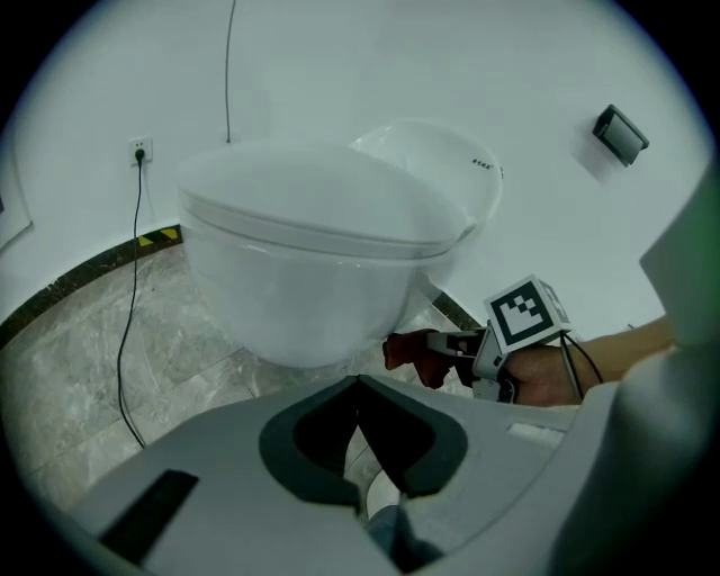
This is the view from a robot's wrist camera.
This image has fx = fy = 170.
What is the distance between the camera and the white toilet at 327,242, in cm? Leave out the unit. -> 10.9
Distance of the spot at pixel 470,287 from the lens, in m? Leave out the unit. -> 0.684
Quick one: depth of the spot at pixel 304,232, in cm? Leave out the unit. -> 10.0
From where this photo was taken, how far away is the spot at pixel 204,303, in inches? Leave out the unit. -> 17.1
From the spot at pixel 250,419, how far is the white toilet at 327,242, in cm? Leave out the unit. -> 10.4
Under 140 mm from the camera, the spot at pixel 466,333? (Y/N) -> N
